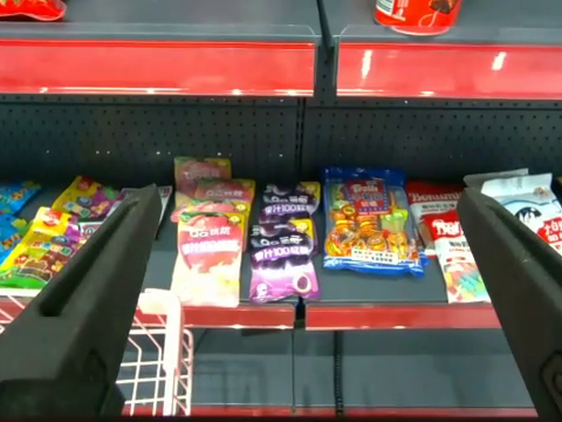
Q1. After mirroring the image horizontally, which of the two has the larger x coordinate, the blue packet near (370, 227) or the white packet near (523, 194)?
A1. the blue packet

Q2. In standard pixel coordinates, does the blue packet near (370, 227) have a larger x-coordinate than the white packet near (523, 194)?
A2. no

